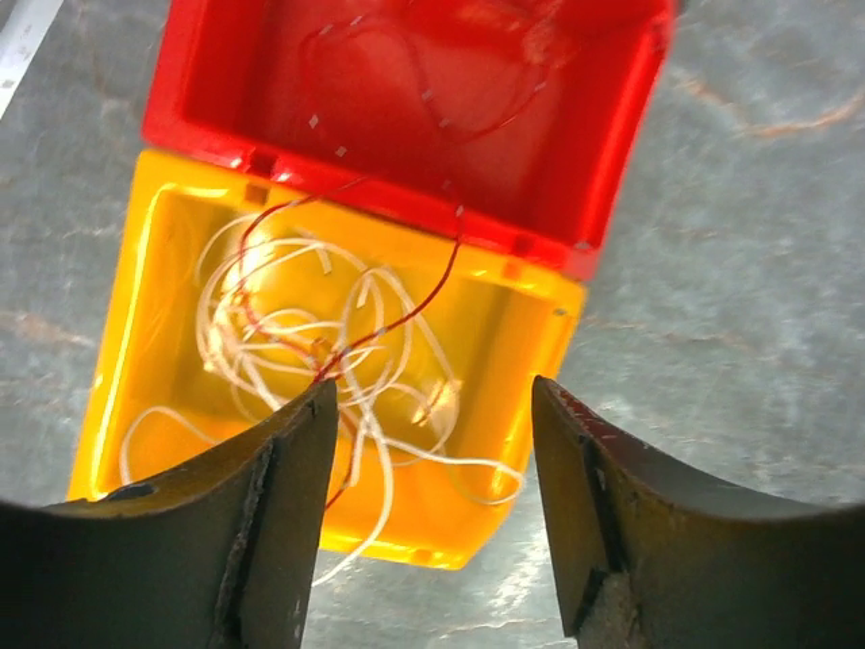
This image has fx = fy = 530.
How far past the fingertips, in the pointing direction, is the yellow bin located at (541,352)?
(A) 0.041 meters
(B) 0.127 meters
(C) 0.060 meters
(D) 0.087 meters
C
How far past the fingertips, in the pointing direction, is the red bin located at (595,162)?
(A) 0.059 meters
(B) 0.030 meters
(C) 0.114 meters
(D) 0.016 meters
C
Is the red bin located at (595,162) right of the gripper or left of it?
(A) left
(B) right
B
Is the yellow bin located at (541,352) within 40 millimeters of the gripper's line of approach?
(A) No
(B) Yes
A
